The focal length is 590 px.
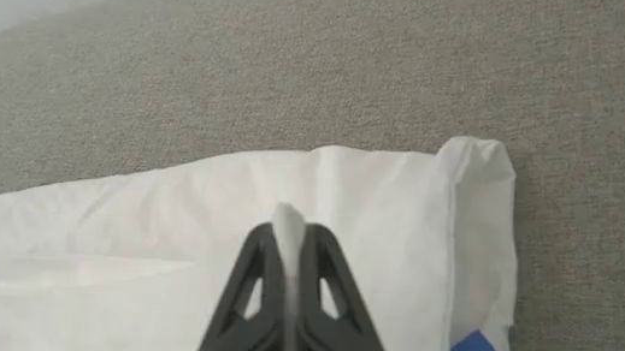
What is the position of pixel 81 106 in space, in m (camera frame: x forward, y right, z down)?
(0.378, -0.150, -0.045)

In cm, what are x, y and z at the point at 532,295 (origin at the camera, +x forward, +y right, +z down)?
(18.9, 6.9, 3.8)

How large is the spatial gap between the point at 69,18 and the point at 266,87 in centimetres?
28.8

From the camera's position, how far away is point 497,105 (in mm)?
240

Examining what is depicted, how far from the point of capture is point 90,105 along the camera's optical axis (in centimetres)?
37.5

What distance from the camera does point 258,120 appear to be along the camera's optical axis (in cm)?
29.2

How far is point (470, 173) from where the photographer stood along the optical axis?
200 mm

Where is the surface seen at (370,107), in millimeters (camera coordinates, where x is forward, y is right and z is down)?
(267, 26, -31)

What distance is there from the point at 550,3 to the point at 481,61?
4.5cm

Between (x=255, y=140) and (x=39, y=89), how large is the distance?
0.752 feet

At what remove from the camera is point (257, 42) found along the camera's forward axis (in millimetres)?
341

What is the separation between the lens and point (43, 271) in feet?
0.709

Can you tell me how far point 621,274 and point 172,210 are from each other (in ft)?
0.523

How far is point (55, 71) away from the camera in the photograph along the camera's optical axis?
0.434m

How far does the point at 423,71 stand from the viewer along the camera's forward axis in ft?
0.884

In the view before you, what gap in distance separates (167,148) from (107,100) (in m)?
0.088

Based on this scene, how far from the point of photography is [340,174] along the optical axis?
0.206 m

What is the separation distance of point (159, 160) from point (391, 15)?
14.2cm
